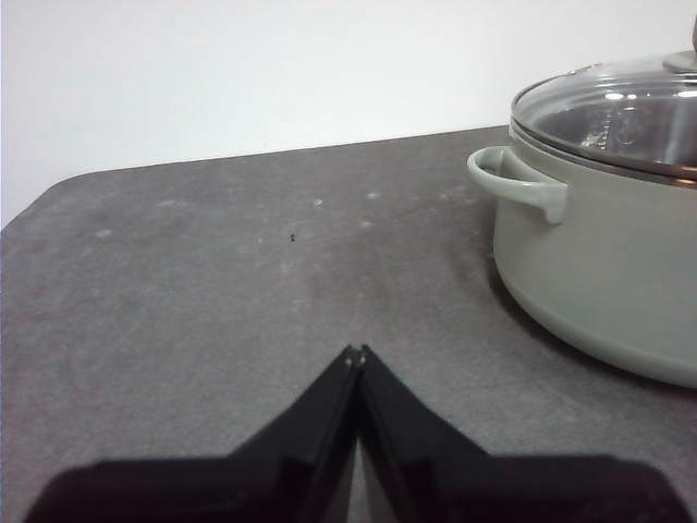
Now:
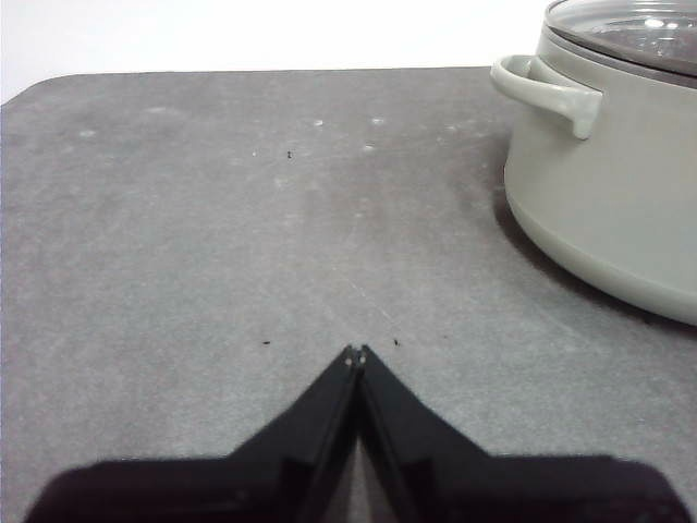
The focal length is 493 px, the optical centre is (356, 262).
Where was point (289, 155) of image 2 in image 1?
[292, 238]
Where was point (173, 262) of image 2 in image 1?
[190, 359]
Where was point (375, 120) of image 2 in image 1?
[370, 195]
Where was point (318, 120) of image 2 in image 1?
[318, 199]
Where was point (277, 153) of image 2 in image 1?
[281, 237]
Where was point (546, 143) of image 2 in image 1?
[525, 225]
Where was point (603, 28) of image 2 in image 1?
[568, 107]
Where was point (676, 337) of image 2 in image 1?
[671, 398]
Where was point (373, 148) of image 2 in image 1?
[370, 224]
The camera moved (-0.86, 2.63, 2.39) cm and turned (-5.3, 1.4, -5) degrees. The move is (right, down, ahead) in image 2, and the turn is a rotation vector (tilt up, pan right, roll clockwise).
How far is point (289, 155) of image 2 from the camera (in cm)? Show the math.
In image 1: (292, 238)
Lens distortion: small
Corrected for the turn = (292, 238) rotated by (5.3, -1.4, 5) degrees = (283, 186)
Parallax in y = 186 - 155 = 31 px
Pixels from centre = 186 - 262 = -76 px
Depth = (focal length · move down - pixels from centre · move ahead) / parallax = (493 · 2.63 - (-76) · 2.39) / 31 = (1296.59 - (-181.64)) / 31 = 1478.23 / 31 = 47.7 cm
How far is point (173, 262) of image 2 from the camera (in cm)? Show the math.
In image 1: (190, 359)
Lens distortion: small
Corrected for the turn = (190, 359) rotated by (5.3, -1.4, 5) degrees = (173, 298)
Parallax in y = 298 - 262 = 36 px
Pixels from centre = 298 - 262 = 36 px
Depth = (focal length · move down - pixels from centre · move ahead) / parallax = (493 · 2.63 - 36 · 2.39) / 36 = (1296.59 - 86.04) / 36 = 1210.55 / 36 = 33.6 cm
